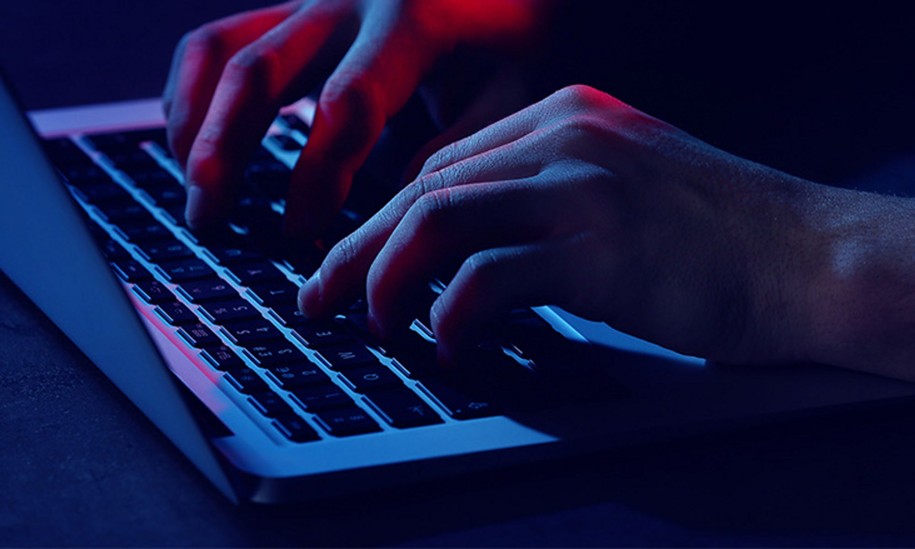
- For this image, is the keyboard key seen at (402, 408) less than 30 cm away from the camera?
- no
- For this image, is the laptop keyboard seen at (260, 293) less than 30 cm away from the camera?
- no
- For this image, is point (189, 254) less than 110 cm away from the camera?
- yes
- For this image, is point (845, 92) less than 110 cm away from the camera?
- yes
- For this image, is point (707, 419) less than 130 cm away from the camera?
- yes
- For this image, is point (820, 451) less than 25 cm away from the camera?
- no
